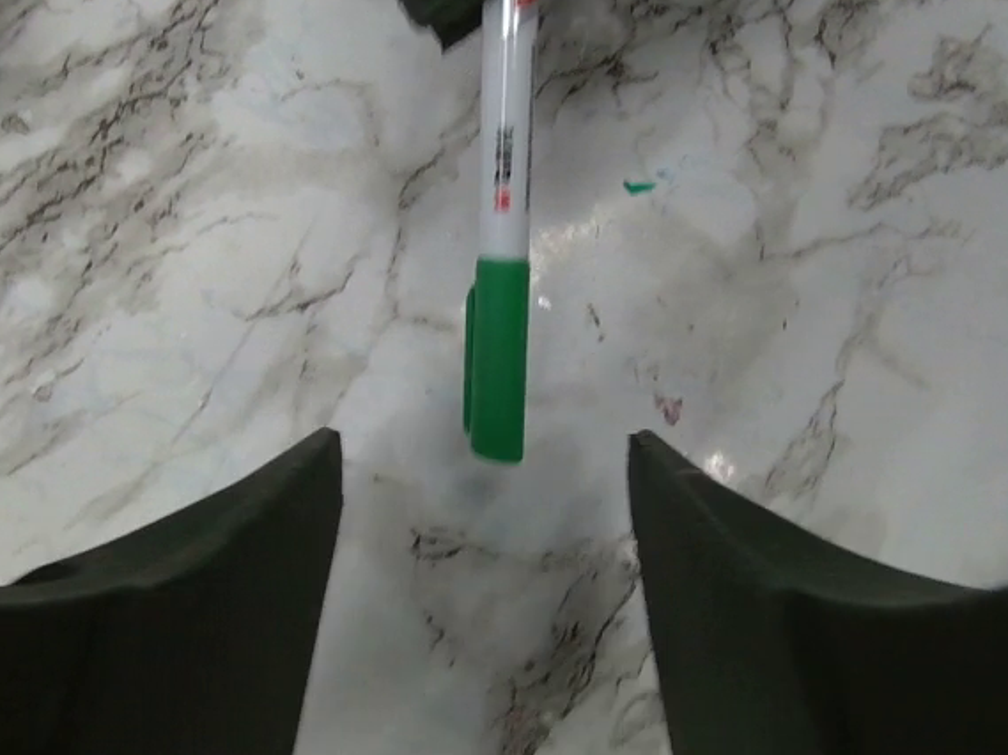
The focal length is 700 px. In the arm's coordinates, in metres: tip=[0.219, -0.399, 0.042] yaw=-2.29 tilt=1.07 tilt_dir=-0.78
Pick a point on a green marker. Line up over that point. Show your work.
Green marker: at (500, 295)
Where the gripper would land: (485, 448)
Offset right in the image ≈ 0.001 m
Offset up in the image ≈ 0.026 m
Image right, in the arm's axes = (cos(yaw), sin(yaw)) = (cos(-2.29), sin(-2.29)) = (-0.659, -0.752)
Image up, in the arm's axes = (-sin(yaw), cos(yaw)) = (0.752, -0.659)
Move = offset right · image right + offset up · image up = 0.001 · (-0.659, -0.752) + 0.026 · (0.752, -0.659) = (0.019, -0.018) m
Goal = tip + move = (0.219, -0.399) + (0.019, -0.018) = (0.238, -0.417) m
Length of the move = √(0.019² + (-0.018)²) = 0.026 m
Lined up already (within 0.02 m)? 0.026 ≥ 0.02, so no
